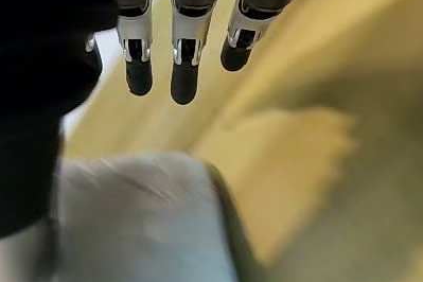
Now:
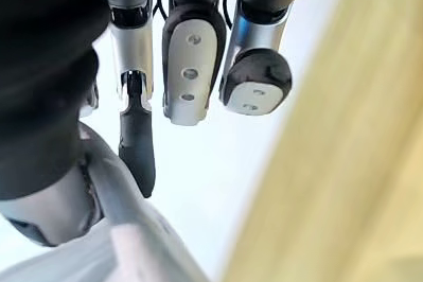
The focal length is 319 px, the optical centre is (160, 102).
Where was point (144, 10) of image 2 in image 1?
on the gripper
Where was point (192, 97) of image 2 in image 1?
moved
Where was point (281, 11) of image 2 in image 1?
on the gripper
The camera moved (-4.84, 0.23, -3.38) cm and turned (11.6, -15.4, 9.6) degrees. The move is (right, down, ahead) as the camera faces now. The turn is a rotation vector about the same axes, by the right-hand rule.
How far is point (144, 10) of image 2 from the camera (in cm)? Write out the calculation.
In image 1: it moves with the camera, so can't triangulate
Depth by eye ≈ 10.5 cm
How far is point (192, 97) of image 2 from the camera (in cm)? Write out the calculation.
In image 1: it moved, so can't triangulate
Depth by eye ≈ 11.9 cm
